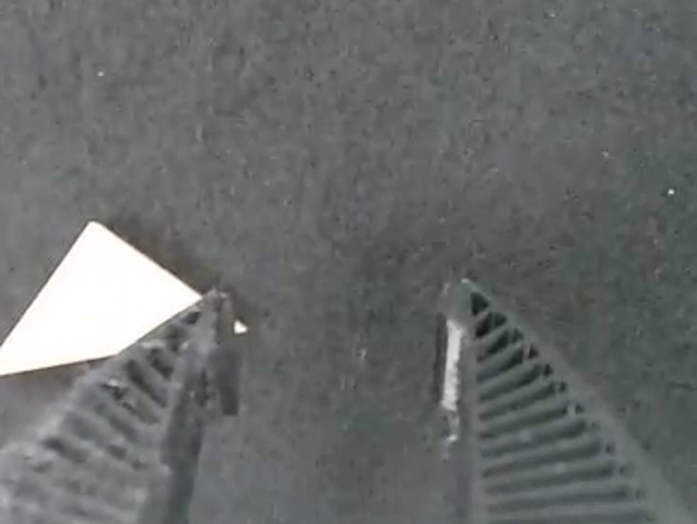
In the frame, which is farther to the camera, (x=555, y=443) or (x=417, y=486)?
(x=417, y=486)

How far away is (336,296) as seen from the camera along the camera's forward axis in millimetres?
169

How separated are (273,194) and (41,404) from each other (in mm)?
61

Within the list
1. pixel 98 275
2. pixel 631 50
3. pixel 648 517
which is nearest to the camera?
pixel 648 517

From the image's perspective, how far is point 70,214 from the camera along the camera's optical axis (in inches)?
6.43

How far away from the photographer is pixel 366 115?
171 millimetres

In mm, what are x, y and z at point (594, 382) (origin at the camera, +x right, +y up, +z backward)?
(50, -24, -176)

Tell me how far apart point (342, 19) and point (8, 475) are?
0.114m

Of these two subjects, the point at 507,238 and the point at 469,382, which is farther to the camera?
the point at 507,238

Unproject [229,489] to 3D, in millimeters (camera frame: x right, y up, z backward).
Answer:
(-23, -44, -166)

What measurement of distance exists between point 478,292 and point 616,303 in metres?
0.059

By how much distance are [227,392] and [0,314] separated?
0.200 ft

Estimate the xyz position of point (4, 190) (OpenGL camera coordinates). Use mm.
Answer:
(-68, 14, -162)

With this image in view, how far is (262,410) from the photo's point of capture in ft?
0.548

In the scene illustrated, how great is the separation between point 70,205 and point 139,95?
0.085 feet

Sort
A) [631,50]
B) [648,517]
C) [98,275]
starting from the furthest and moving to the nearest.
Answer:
1. [631,50]
2. [98,275]
3. [648,517]

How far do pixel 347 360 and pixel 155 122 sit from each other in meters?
0.061

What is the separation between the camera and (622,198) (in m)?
0.177

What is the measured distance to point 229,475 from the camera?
16.6 cm

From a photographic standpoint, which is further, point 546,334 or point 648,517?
point 546,334

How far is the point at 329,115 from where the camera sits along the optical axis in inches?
6.69

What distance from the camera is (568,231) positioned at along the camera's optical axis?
176mm

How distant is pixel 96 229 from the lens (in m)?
0.155
